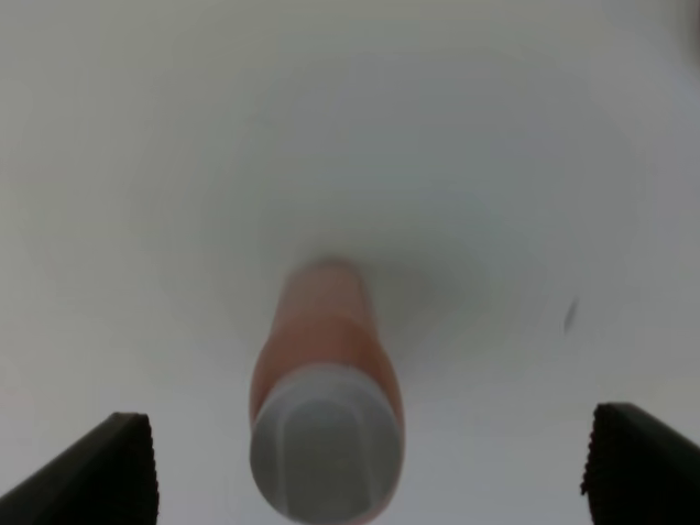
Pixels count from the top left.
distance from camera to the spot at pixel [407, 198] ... 229 millimetres
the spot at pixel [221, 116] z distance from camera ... 224 millimetres
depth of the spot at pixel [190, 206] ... 227 millimetres
